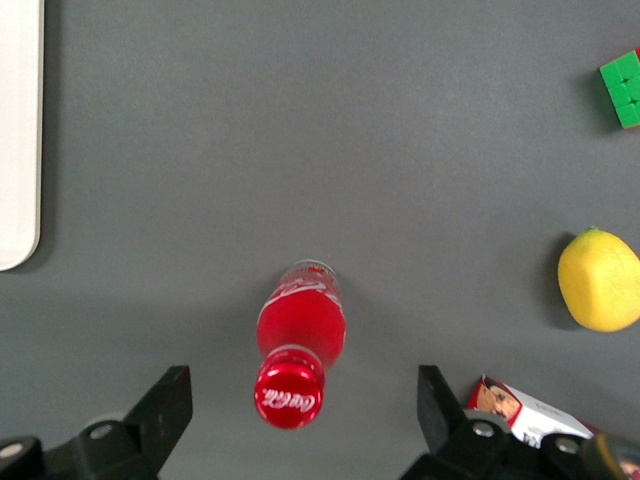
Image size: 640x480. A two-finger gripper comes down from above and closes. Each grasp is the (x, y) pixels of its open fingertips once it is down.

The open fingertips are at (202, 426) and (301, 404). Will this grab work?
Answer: No

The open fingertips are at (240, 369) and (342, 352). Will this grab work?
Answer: Yes

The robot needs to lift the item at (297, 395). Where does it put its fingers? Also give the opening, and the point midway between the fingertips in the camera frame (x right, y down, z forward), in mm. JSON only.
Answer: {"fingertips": [[240, 349], [345, 355]], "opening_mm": 51, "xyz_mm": [-15, 54, 187]}

